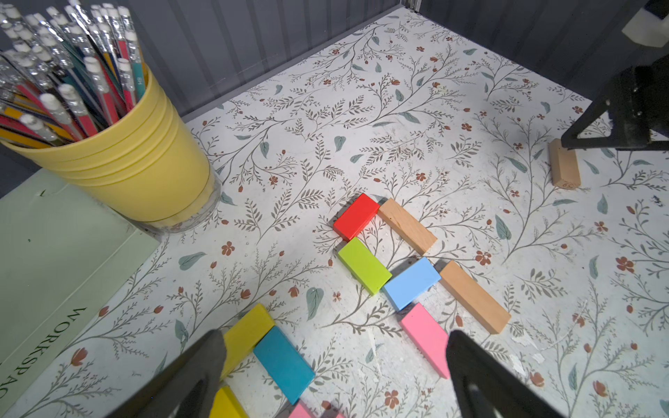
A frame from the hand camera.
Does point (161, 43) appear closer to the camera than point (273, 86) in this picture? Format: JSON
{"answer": true}
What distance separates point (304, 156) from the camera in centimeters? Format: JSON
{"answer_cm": 36.1}
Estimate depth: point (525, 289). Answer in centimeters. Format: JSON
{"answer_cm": 26.8}
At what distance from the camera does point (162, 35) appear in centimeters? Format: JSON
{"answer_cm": 34.6}
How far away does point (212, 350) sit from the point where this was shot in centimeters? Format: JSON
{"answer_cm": 8.7}
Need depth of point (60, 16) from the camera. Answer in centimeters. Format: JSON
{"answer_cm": 17.9}
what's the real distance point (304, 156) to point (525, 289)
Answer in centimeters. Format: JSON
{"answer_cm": 32.4}
